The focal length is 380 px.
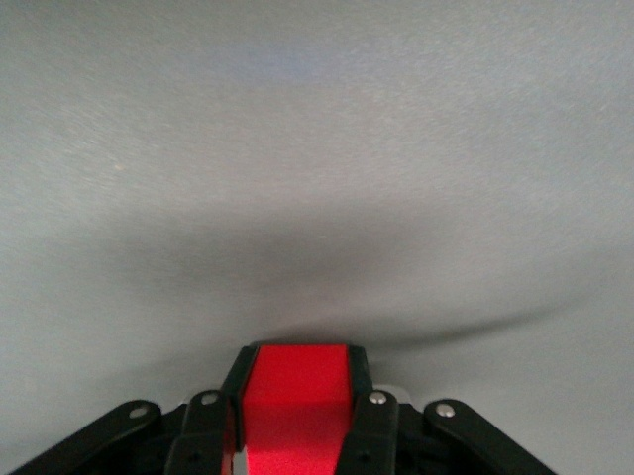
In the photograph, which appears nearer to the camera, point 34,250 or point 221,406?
point 221,406

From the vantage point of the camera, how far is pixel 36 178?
0.459ft

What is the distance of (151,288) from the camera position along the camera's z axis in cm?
14.8

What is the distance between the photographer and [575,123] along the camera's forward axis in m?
0.13

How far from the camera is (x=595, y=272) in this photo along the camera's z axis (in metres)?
0.14

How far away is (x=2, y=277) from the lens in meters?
0.15

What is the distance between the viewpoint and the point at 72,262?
147 mm

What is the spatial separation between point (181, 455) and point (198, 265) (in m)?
0.07

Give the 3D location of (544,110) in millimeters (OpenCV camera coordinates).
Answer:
(78, -45, 132)

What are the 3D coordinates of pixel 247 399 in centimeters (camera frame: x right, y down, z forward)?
(-2.3, 5.0, 11.9)

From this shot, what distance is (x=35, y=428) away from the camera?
0.534ft

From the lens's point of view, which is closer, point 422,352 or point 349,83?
point 349,83

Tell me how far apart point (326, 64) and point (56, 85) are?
0.10 m

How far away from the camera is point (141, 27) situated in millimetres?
128

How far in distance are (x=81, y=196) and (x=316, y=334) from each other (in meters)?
0.10

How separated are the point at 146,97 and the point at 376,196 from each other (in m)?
0.09

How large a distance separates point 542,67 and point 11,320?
0.22 m

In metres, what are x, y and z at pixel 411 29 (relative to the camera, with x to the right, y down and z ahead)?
(0.031, -0.070, 0.127)

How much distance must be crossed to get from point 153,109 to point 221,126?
0.97 inches

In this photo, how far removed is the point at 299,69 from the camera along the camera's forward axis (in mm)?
131
